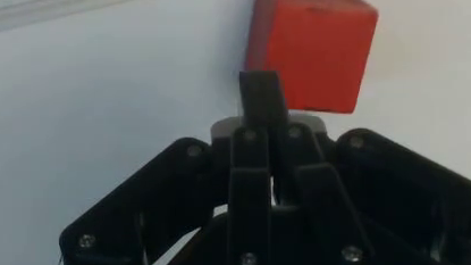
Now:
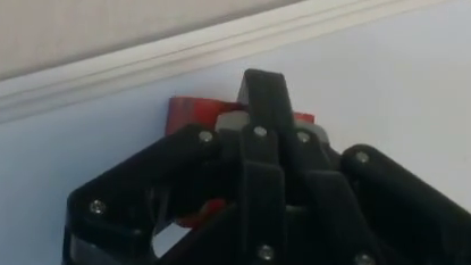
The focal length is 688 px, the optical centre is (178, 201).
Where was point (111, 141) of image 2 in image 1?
[210, 22]
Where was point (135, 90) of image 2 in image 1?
out of view
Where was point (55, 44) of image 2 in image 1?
out of view
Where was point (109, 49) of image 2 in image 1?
out of view
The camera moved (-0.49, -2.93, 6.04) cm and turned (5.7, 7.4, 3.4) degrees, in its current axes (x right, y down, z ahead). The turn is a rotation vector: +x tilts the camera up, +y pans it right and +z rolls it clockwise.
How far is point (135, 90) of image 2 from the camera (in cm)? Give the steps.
In image 1: out of view, so can't triangulate
Depth ≈ 29.5 cm
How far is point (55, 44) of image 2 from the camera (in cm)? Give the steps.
In image 1: out of view, so can't triangulate
Depth ≈ 28.1 cm
